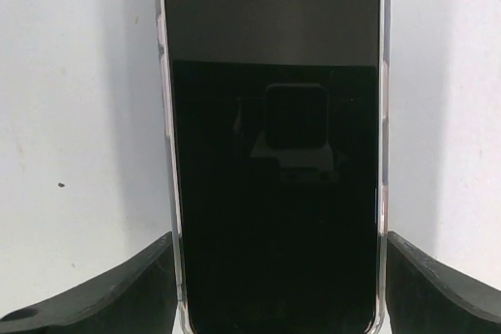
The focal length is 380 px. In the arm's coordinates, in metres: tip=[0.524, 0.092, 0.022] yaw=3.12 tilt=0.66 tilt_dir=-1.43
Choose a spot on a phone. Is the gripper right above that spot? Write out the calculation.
Phone: pixel (274, 36)
Spot straight below the gripper: (286, 230)
Offset right in the picture ≈ 0.000 m
Offset up in the picture ≈ 0.069 m
Picture right, in the arm's axes = (cos(yaw), sin(yaw)) = (cos(3.12), sin(3.12)) = (-1.000, 0.022)
Picture up, in the arm's axes = (-sin(yaw), cos(yaw)) = (-0.022, -1.000)
Move = offset right × picture right + offset up × picture up = 0.000 × (-1.000, 0.022) + 0.069 × (-0.022, -1.000) = (-0.002, -0.069) m
Target = tip + move = (0.524, 0.092) + (-0.002, -0.069) = (0.522, 0.023) m
Length of the move = √((-0.002)² + (-0.069)²) = 0.069 m
Lined up (within 0.02 m)? 0.069 ≥ 0.02, so no
